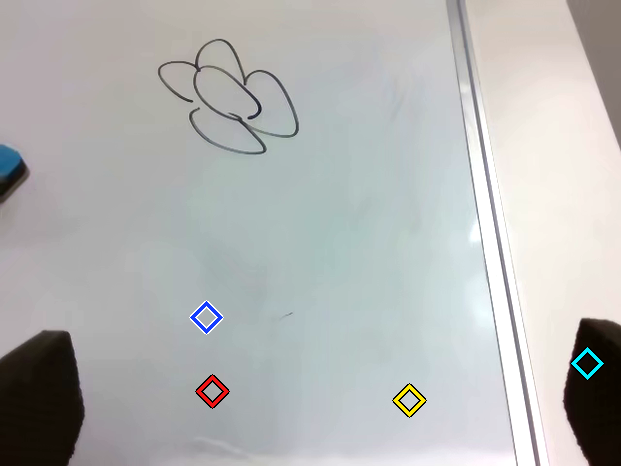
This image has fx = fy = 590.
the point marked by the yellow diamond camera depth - 15 in.
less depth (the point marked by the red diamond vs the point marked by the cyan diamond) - The point marked by the cyan diamond.
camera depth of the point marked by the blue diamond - 16 in.
